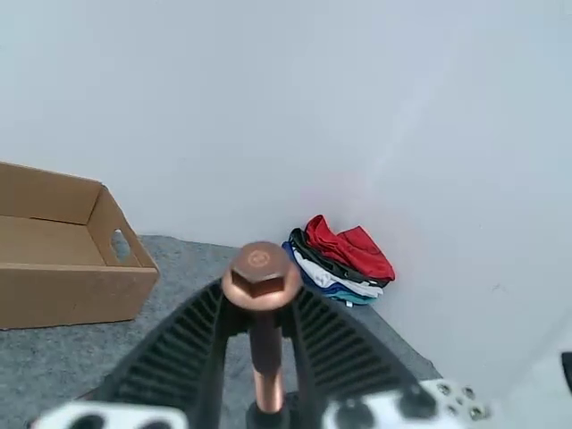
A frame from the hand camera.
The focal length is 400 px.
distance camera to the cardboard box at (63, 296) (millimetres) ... 351
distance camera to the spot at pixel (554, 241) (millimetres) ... 610
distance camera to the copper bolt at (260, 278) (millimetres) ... 111
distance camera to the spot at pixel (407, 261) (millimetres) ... 784
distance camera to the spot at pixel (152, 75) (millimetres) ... 511
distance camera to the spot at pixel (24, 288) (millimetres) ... 325
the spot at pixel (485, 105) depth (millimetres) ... 714
